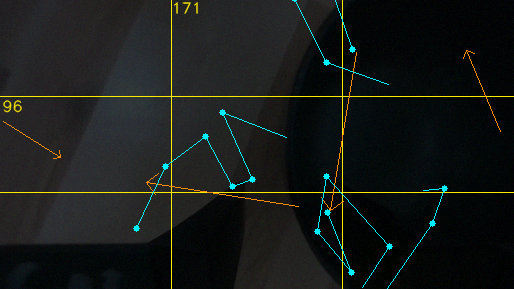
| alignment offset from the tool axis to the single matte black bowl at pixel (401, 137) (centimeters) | right by 7.4 and up by 0.9 |
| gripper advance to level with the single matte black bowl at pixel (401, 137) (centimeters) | 4.9 |
